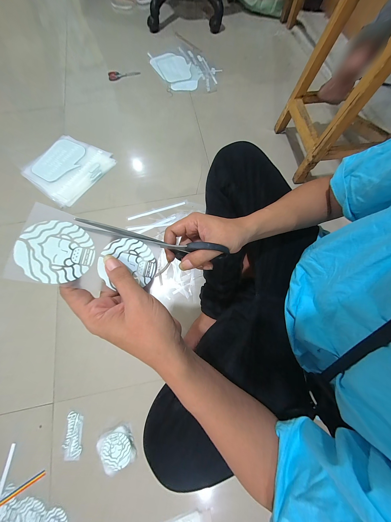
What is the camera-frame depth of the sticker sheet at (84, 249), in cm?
21.0
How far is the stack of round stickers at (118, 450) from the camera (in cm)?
46.4
